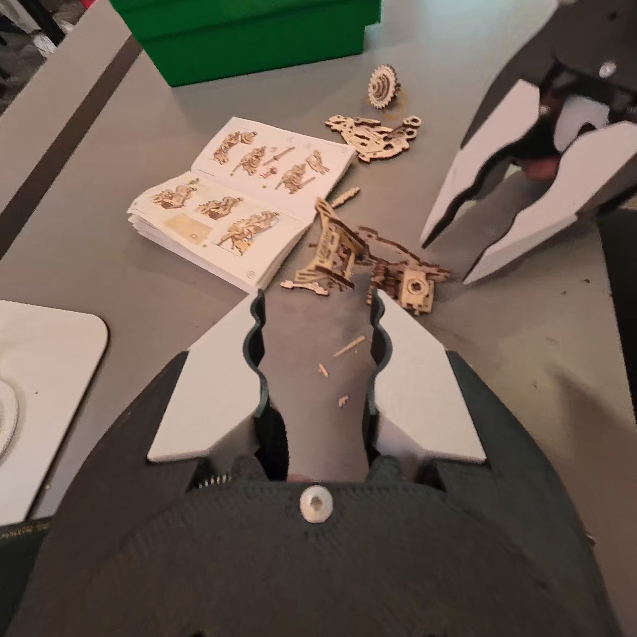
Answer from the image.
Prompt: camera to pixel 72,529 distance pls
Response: 4.9 centimeters

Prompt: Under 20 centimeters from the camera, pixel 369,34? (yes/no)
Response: No

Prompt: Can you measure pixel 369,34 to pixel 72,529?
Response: 51.0 centimeters

